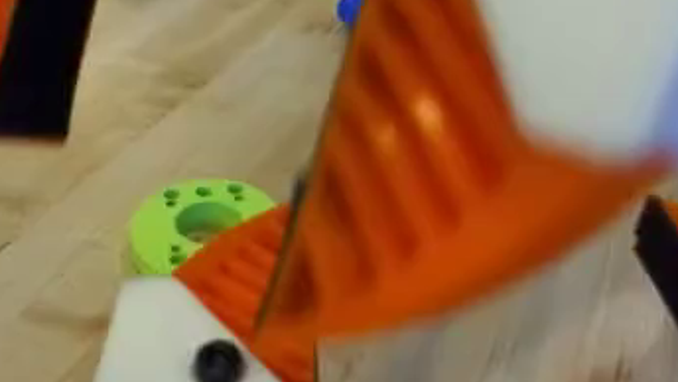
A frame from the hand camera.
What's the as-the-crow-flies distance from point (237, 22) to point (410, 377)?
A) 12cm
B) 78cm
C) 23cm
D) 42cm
D
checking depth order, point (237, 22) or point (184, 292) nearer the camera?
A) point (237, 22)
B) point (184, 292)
B
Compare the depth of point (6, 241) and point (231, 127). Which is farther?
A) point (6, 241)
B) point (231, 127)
B
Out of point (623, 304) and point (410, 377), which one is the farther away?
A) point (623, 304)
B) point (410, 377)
A
